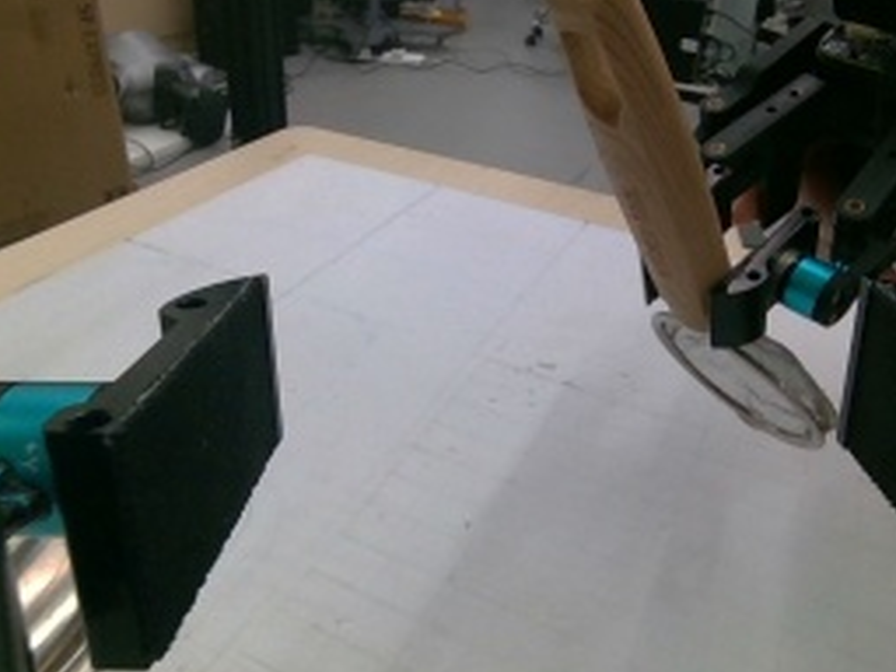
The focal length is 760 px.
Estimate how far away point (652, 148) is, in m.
0.153
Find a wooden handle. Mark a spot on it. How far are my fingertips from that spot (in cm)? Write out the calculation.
Where the fingertips would meet: at (551, 334), depth ≈ 11.4 cm
Wooden handle: at (624, 78), depth ≈ 13.9 cm
Forward = object depth - fingertip depth = 13.9 - 11.4 = 2.5 cm
Right of the fingertips ≈ 1.6 cm
Down from the fingertips ≈ -4.5 cm
Straight-line distance = sqrt(forward^2 + right^2 + down^2) = sqrt(2.5^2 + 1.6^2 + (-4.5)^2) = 5.4 cm
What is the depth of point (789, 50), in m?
0.245
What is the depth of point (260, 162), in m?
0.678
